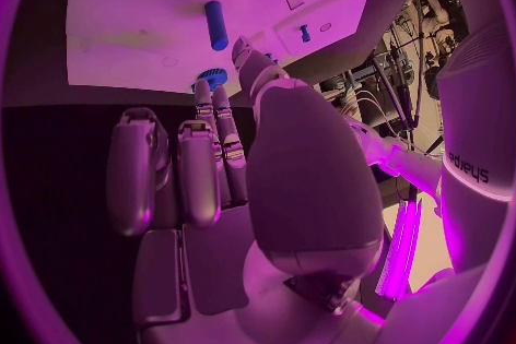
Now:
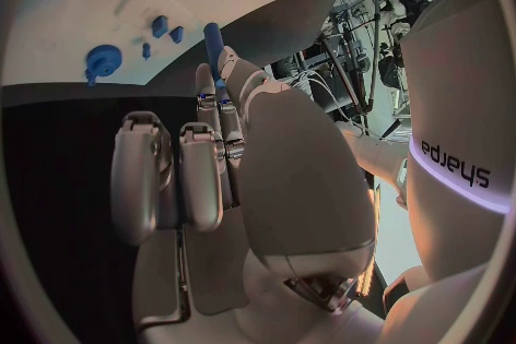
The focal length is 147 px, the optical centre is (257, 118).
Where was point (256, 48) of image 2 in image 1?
[319, 70]
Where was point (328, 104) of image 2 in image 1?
[376, 117]
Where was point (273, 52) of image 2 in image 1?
[329, 73]
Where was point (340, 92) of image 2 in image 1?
[388, 106]
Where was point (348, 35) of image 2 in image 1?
[395, 52]
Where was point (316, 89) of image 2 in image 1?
[366, 105]
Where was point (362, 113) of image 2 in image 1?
[408, 128]
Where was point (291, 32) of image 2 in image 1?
[348, 57]
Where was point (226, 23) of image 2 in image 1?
[304, 55]
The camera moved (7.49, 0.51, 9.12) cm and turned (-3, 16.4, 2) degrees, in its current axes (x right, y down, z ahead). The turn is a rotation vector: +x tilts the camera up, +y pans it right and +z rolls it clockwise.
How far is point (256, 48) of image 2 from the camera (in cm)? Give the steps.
Match in image 1: (319, 70)
Lens distortion: too large to triangulate
Depth by eye ≈ 44.8 cm
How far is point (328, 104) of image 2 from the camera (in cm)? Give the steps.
Match in image 1: (376, 117)
Lens distortion: too large to triangulate
Depth by eye ≈ 128.1 cm
